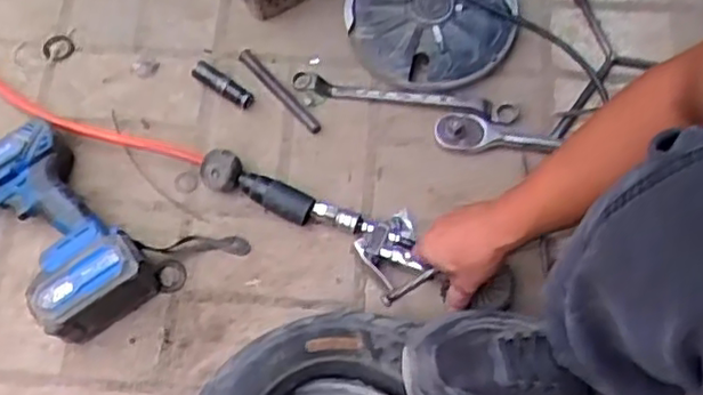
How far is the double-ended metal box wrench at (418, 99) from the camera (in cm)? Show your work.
Edge pixels: (291, 80), (518, 116)
Physical size across the line of sight ≈ 26.4 cm
Apparent size = √((518 − 291)² + (116 − 80)²) = 230 px
Focal length ≈ 750 px
Depth = focal length × physical size / apparent size = 750 × 26.4 / 230 = 86.1 cm
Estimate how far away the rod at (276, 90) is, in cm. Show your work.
Edge pixels: (241, 51), (319, 131)
Physical size across the line of sight ≈ 13.1 cm
Apparent size = √((319 − 241)² + (131 − 51)²) = 112 px
Depth = focal length × physical size / apparent size = 750 × 13.1 / 112 = 87.7 cm
